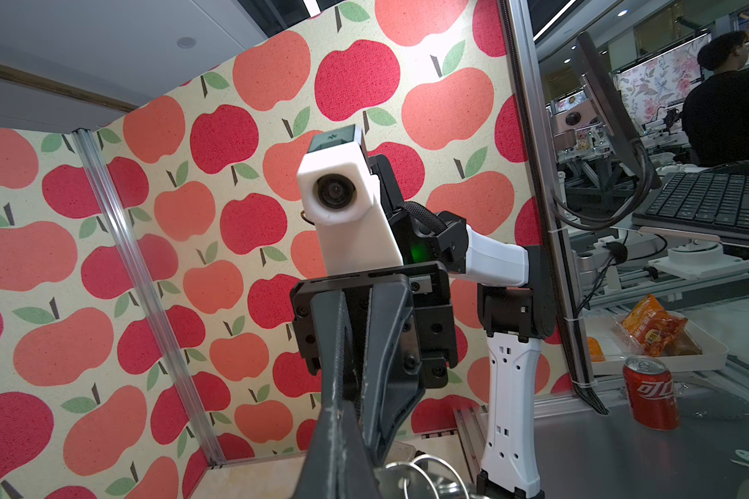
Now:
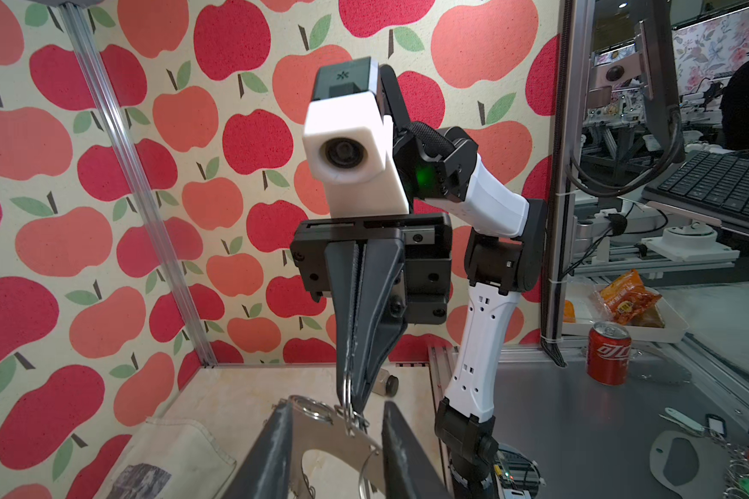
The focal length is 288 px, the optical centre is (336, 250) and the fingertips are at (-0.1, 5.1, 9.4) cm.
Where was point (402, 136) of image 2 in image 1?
[396, 213]
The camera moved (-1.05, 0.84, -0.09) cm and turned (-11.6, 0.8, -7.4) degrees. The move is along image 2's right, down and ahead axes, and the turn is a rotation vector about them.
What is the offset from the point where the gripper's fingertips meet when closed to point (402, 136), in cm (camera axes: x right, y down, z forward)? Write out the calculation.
In image 1: (396, 213)
Lens distortion: small, but non-square pixels can throw off triangulation
Estimated depth ~ 24.8 cm
Right of the camera ~ 5.7 cm
Down from the camera ~ -9.2 cm
Offset = (right, down, depth) - fingertips = (5.7, -9.2, 24.8) - (-0.1, 5.1, 9.4) = (5.8, -14.3, 15.4) cm
Would the fingertips close on that exact spot? no
